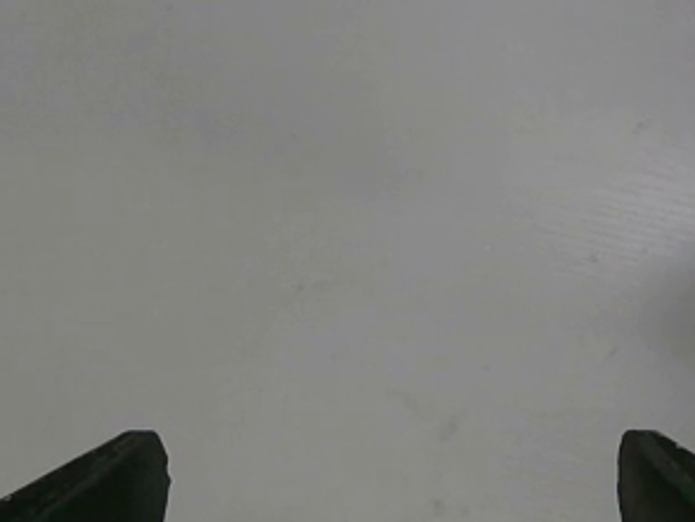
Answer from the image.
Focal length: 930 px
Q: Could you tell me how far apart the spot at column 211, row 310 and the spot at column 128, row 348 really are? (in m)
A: 0.043 meters
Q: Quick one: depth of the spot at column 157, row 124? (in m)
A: 0.456 meters
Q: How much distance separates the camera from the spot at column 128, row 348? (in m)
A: 0.441 meters
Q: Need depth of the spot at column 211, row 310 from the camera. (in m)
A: 0.440 meters
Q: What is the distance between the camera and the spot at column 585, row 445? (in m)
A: 0.416 meters
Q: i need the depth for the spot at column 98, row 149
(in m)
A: 0.457 meters
